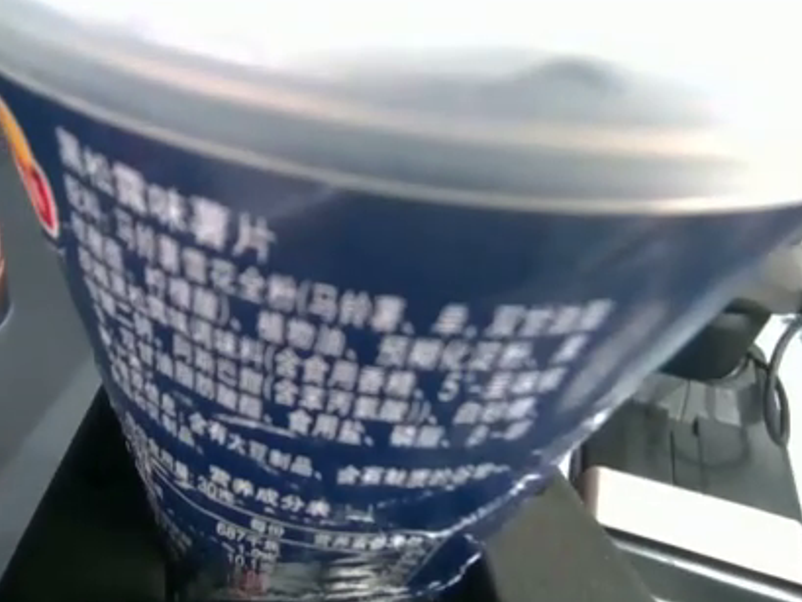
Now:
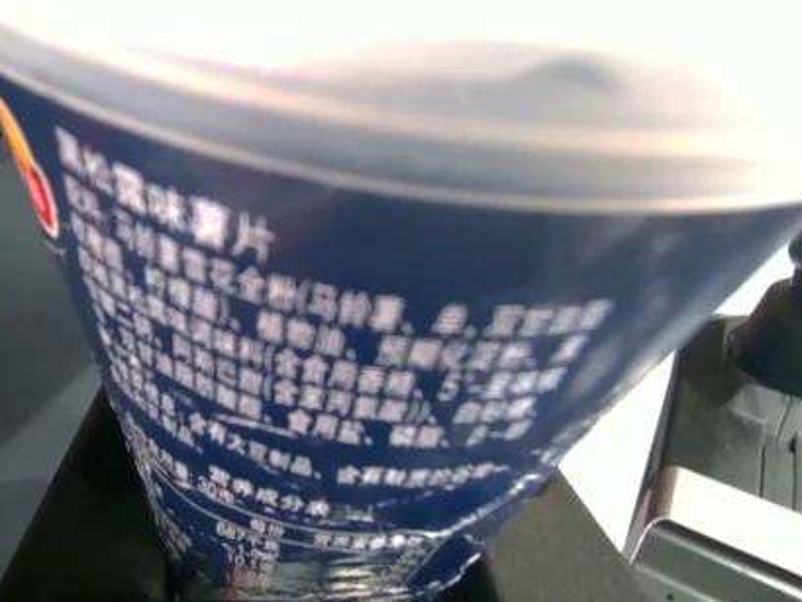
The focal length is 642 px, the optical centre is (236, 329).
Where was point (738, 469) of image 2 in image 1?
[651, 460]
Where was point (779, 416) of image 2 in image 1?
[680, 400]
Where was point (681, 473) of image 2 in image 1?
[602, 473]
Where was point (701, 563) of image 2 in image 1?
[631, 562]
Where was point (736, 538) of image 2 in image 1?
[659, 532]
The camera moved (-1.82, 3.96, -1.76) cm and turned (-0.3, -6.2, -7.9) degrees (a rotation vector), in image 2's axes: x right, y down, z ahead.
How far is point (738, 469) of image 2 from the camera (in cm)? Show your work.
Same point in image 1: (651, 460)
Lens distortion: small
Corrected for the turn = (651, 460) rotated by (0.3, 6.2, 7.9) degrees = (732, 532)
Parallax in y = 532 - 469 = 63 px
Pixels from centre = 532 - 329 = 203 px
Depth = (focal length × move down - pixels from centre × move ahead) / parallax = (642 × 3.96 - 203 × (-1.76)) / 63 = (2542.32 - (-357.28)) / 63 = 2899.6 / 63 = 46.0 cm
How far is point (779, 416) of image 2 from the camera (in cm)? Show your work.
Same point in image 1: (680, 400)
Lens distortion: small
Corrected for the turn = (680, 400) rotated by (0.3, 6.2, 7.9) degrees = (775, 473)
Parallax in y = 473 - 416 = 57 px
Pixels from centre = 473 - 329 = 144 px
Depth = (focal length × move down - pixels from centre × move ahead) / parallax = (642 × 3.96 - 144 × (-1.76)) / 57 = (2542.32 - (-253.44)) / 57 = 2795.76 / 57 = 49.0 cm
